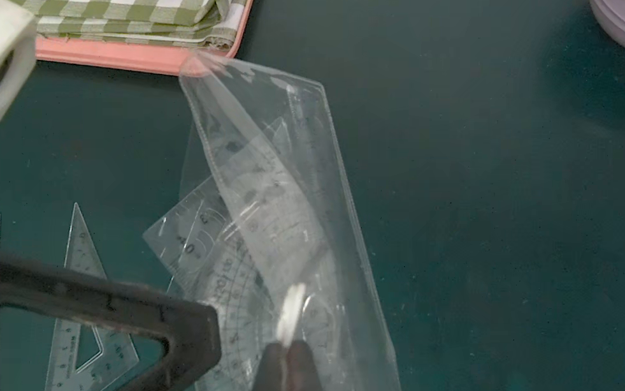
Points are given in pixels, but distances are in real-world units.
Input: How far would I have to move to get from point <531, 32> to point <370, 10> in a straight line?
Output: I'd say 12.7 centimetres.
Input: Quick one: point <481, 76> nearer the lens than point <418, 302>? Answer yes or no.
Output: No.
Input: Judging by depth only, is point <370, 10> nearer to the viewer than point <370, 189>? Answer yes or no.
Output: No.
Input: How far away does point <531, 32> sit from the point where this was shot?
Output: That's 33.8 centimetres.
